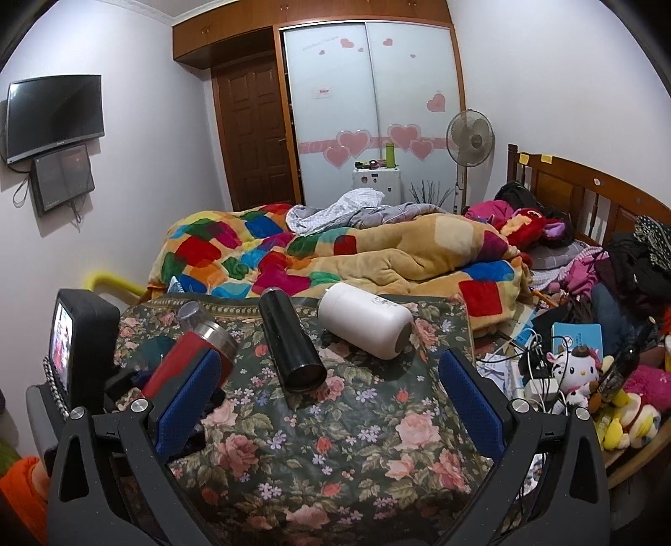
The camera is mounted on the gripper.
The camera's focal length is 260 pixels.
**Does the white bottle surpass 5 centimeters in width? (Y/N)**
Y

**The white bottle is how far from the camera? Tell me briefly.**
Close to 34.5 centimeters.

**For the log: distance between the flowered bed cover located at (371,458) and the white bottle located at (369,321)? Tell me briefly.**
Approximately 18.0 centimeters.

